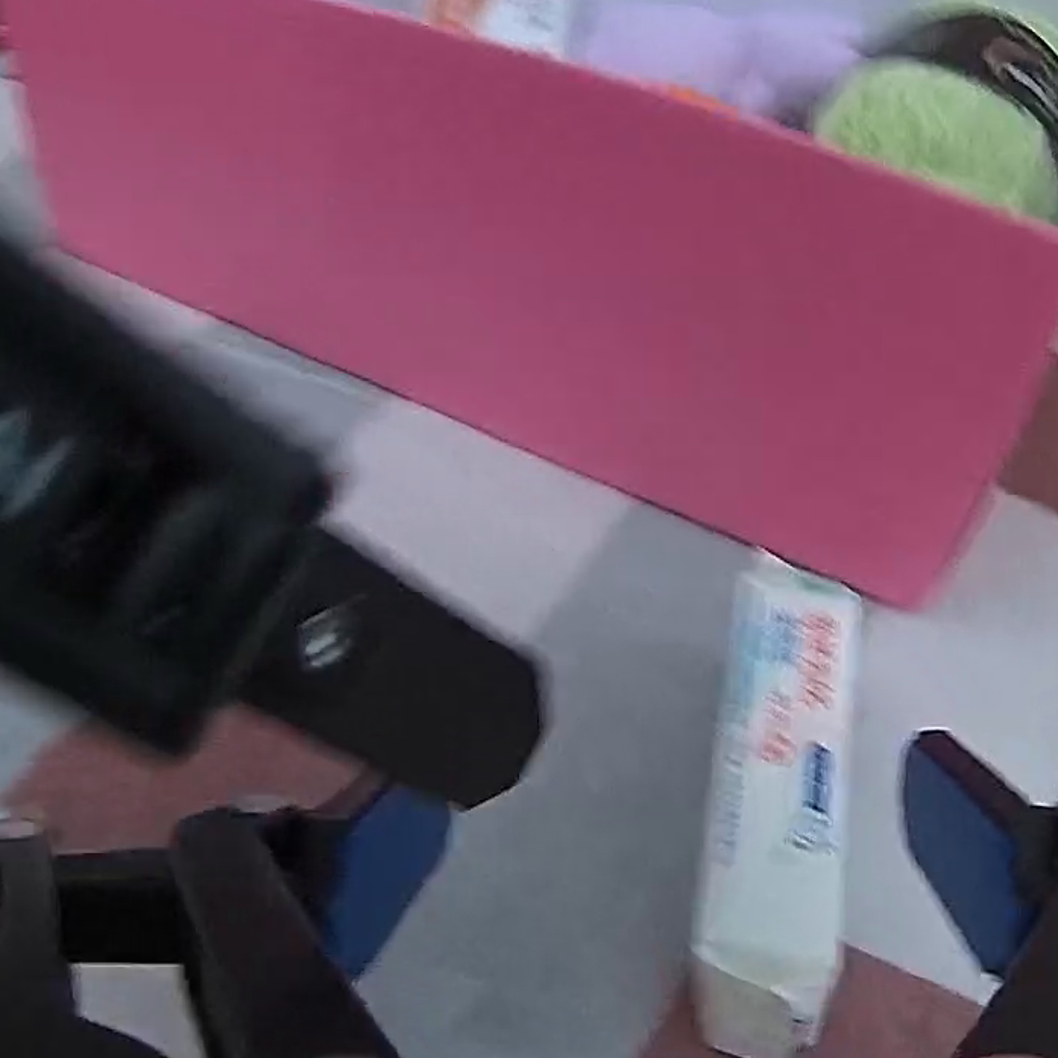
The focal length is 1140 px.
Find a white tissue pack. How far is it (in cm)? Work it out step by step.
Pixel: (785, 803)
Opposite edges: (707, 805), (847, 821)
Size in the image = √((847 - 707)² + (821 - 805)²) = 141 px
Real size ≈ 2.3 cm
Distance from the camera = focal length × real size / size in the image = 1140 × 2.3 / 141 = 18.6 cm
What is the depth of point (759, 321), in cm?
22.0
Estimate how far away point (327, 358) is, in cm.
29.0
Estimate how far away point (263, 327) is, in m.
0.29
